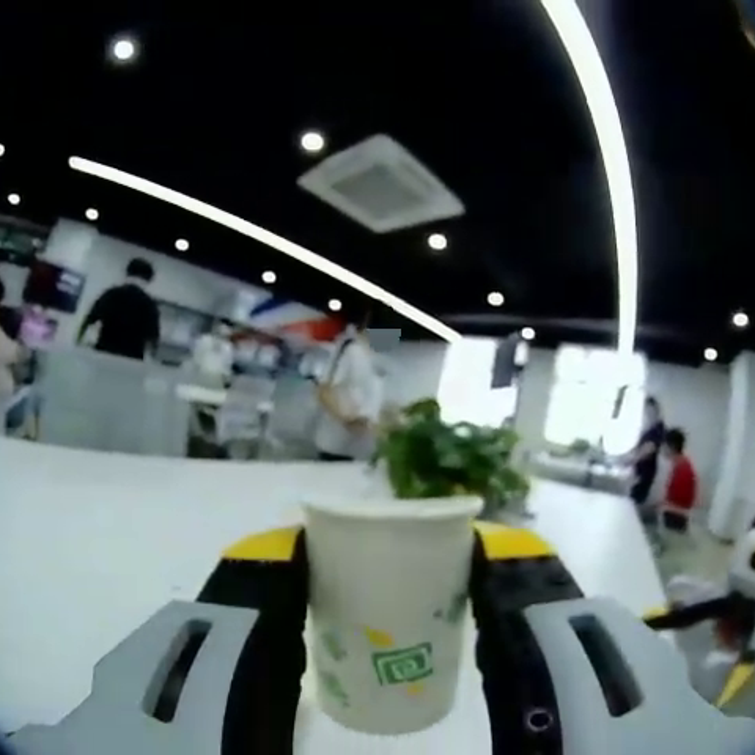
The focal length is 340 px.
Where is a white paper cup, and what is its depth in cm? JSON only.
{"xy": [386, 612], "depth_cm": 7.9}
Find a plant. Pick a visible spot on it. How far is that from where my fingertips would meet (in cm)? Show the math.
Where the fingertips would meet: pixel (372, 516), depth ≈ 12.4 cm
Plant: pixel (445, 455), depth ≈ 65.6 cm
Forward = object depth - fingertip depth = 65.6 - 12.4 = 53.2 cm
Right of the fingertips ≈ 13.7 cm
Down from the fingertips ≈ 8.7 cm
Distance = √(forward² + right² + down²) = √(53.2² + 13.7² + 8.7²) = 55.6 cm
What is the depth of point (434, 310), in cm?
552.8
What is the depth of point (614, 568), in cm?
55.9
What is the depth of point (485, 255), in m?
3.341
